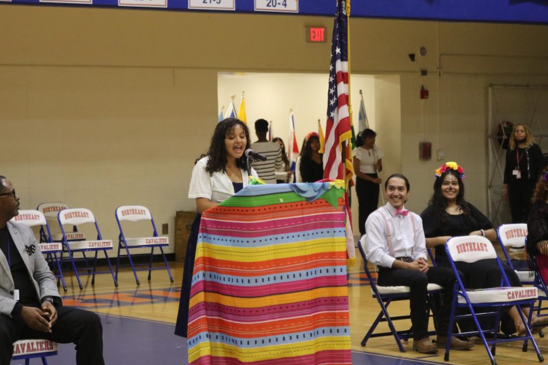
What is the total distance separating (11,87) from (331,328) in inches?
308

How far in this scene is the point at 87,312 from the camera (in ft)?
15.7

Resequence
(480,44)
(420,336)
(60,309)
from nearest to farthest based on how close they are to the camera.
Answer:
1. (60,309)
2. (420,336)
3. (480,44)

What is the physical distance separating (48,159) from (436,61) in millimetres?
6016

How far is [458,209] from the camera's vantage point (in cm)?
728

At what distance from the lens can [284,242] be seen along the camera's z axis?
4.87 meters

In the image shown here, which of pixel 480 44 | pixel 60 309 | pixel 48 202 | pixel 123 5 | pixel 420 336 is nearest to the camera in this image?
pixel 60 309

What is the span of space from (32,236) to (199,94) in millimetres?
7933

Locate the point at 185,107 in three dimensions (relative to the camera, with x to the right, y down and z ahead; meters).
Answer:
(-1.16, -0.98, 12.66)

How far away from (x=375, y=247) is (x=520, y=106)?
30.0ft

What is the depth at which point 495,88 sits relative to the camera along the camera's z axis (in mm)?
14958

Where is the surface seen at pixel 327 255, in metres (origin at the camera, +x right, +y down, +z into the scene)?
(0.27, 0.37, 4.93)

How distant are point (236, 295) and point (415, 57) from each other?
394 inches

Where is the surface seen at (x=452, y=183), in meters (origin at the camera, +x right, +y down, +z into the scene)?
(1.31, 0.01, 7.18)

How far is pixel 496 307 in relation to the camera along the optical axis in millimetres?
6797

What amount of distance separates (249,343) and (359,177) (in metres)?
8.62

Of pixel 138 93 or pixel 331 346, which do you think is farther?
pixel 138 93

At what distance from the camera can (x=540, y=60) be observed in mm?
15353

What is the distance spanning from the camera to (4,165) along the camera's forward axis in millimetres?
11641

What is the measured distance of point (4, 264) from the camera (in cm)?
468

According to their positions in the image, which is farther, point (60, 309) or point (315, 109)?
point (315, 109)

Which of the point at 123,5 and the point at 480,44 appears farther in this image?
the point at 480,44

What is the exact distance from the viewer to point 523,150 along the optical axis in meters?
12.4
